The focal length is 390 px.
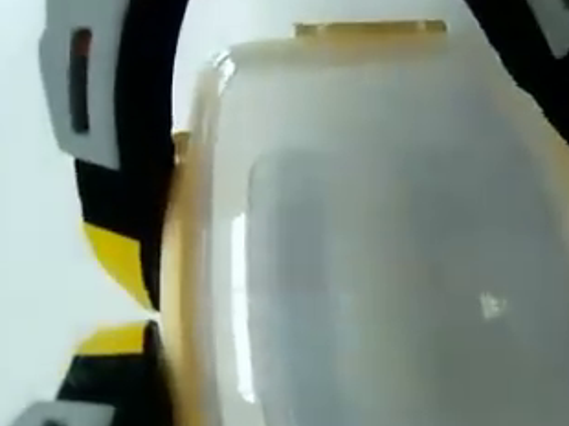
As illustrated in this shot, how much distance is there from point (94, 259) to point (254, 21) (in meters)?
0.186

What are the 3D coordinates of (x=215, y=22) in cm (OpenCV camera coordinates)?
(-5.6, -13.0, 25.2)

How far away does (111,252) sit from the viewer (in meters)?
0.106

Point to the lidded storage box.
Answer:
[391, 327]

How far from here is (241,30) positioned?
24.6 centimetres

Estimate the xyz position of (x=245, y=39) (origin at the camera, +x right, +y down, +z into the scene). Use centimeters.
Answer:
(-3.1, -11.3, 24.2)

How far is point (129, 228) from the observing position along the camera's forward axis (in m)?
0.101

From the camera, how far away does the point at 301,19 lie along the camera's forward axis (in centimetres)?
24.2

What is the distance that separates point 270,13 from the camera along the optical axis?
0.248 m

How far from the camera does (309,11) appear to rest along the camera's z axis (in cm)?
24.5

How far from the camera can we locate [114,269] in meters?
0.111

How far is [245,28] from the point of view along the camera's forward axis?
0.246m
